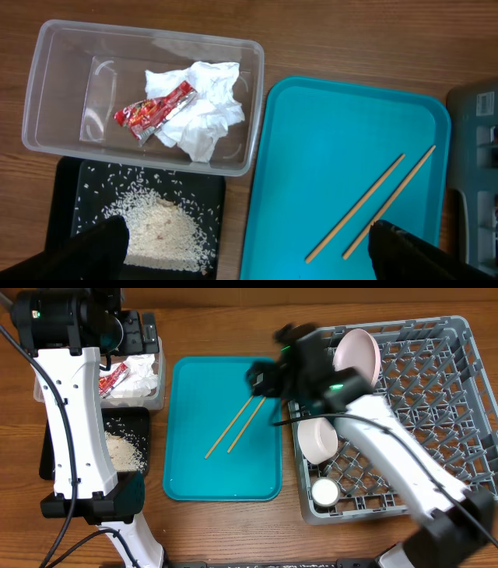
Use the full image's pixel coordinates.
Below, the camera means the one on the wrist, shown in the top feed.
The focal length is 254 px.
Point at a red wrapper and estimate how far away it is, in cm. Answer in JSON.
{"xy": [156, 111], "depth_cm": 40.3}
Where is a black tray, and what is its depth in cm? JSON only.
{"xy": [66, 194], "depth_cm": 41.4}
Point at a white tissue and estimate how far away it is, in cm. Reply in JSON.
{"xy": [204, 113], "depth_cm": 41.4}
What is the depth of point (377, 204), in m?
0.418
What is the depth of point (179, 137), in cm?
41.7
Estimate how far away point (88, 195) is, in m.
0.430
